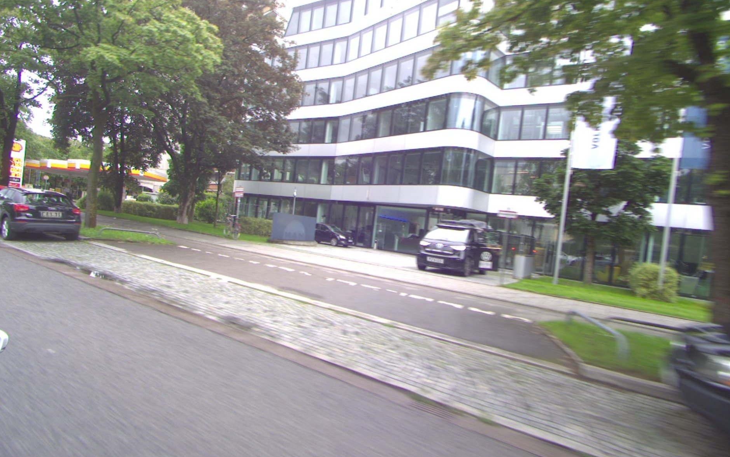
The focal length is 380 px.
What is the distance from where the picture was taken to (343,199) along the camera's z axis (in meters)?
29.9

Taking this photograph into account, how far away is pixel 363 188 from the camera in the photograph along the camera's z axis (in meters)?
28.2

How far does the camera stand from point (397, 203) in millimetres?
26311

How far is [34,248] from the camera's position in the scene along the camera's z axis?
1045cm

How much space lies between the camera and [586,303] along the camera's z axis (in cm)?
1022

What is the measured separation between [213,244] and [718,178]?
14.8 meters

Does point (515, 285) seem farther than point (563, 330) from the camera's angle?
Yes

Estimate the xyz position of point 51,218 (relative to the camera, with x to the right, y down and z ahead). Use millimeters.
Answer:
(-9583, -298, 11840)

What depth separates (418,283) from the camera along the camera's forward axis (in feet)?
34.7

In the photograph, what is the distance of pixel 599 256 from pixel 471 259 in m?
11.2

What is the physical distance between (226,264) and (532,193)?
18842 millimetres

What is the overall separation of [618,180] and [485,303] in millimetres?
11251

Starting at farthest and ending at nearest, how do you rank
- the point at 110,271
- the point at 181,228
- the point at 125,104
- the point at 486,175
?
the point at 486,175 → the point at 181,228 → the point at 125,104 → the point at 110,271

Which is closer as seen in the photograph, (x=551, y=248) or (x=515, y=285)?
(x=515, y=285)

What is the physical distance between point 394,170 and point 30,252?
2364 cm

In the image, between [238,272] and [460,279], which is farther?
[460,279]

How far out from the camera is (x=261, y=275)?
382 inches

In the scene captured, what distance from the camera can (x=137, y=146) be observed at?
2756 cm

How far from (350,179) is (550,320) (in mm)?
25504

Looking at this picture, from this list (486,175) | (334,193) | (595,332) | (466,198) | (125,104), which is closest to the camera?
(595,332)

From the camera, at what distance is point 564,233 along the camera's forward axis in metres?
18.1

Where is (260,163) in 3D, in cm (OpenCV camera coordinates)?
(-610, -364, 2261)

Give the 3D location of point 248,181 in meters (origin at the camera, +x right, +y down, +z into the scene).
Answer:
(-10.89, -4.20, 36.10)
